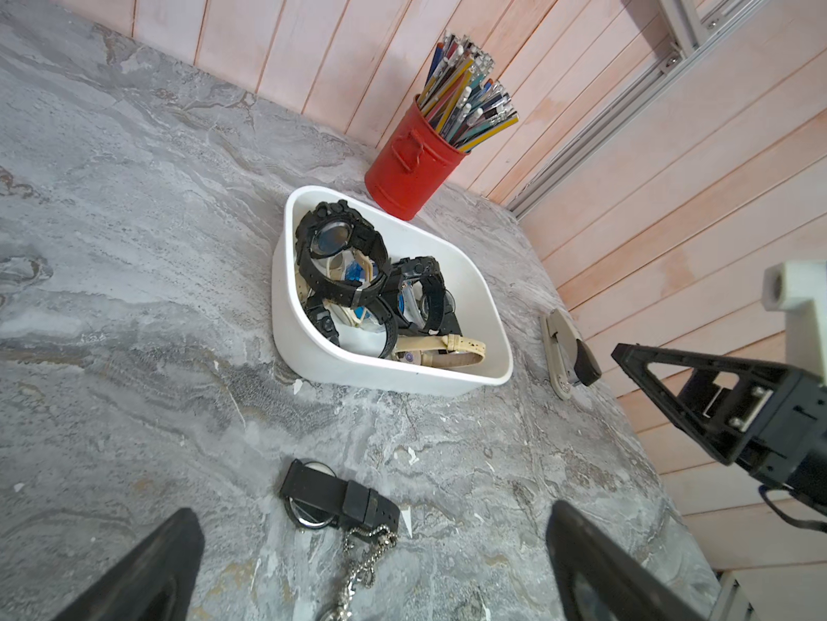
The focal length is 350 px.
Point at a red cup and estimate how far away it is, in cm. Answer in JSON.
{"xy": [415, 162], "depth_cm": 42.4}
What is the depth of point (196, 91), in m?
0.380
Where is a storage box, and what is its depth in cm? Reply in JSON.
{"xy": [321, 362], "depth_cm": 24.6}
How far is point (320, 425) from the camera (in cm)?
27.2
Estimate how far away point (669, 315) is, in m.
0.624
